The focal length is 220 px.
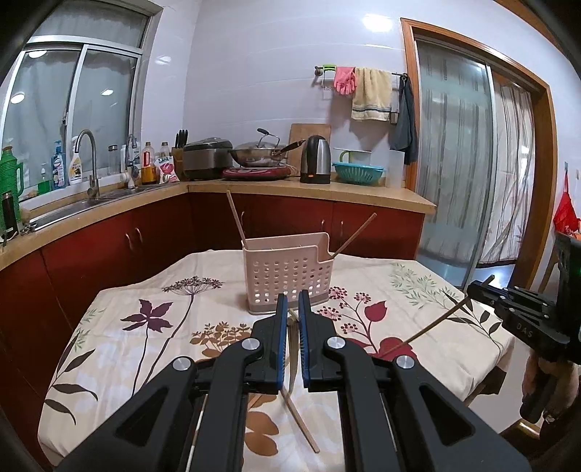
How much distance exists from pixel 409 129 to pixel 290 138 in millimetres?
741

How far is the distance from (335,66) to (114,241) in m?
1.474

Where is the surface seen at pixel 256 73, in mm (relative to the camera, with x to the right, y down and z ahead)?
(-254, -1206, 1222)

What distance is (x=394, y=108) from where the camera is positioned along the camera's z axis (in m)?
1.052

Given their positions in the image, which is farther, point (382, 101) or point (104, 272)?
point (382, 101)

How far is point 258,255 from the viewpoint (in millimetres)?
397

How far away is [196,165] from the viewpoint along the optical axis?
1096 mm

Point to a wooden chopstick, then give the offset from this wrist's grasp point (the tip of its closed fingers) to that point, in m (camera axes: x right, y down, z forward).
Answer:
(297, 415), offset (0.008, 0.199, 0.106)

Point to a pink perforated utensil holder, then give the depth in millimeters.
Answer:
(289,278), 435 millimeters

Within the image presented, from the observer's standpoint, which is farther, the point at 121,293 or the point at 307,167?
the point at 307,167

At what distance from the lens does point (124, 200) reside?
25.59 inches

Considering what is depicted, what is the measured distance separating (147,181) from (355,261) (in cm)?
124.5

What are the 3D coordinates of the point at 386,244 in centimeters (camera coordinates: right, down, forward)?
(39.0, -0.1, 86.0)

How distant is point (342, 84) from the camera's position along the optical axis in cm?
102.3

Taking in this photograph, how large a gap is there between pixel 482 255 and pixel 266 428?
2058mm

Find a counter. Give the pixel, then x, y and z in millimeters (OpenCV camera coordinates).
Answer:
(309, 189), at (67, -216, 859)

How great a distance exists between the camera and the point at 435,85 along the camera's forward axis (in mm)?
1093

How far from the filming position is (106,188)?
96.2 centimetres

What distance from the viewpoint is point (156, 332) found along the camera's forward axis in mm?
357

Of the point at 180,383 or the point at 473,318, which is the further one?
the point at 473,318
